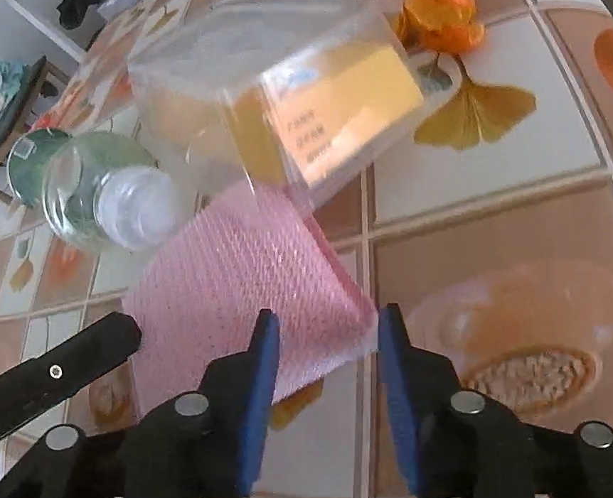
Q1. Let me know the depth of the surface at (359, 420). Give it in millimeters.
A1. 137 mm

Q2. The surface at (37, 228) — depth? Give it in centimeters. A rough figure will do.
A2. 37 cm

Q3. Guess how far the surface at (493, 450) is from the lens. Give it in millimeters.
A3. 66 mm

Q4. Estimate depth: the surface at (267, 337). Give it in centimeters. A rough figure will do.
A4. 11 cm

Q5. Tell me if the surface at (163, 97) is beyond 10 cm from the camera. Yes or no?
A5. yes

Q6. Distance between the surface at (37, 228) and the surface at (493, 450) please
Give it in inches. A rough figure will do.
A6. 17 in

